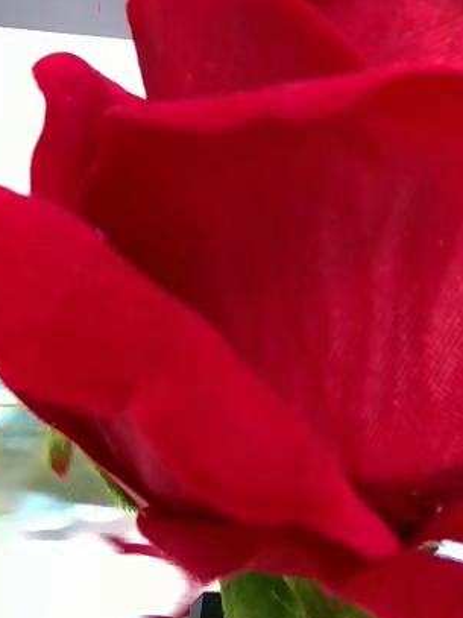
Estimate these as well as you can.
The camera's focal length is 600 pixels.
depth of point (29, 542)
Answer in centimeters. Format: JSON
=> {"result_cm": 35.0}
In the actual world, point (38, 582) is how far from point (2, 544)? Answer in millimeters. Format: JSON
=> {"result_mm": 30}
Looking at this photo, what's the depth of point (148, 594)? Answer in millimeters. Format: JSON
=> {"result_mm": 372}
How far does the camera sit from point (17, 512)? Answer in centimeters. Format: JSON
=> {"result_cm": 35.3}
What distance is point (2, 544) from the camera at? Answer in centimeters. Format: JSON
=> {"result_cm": 34.3}
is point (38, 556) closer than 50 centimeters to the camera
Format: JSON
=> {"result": true}
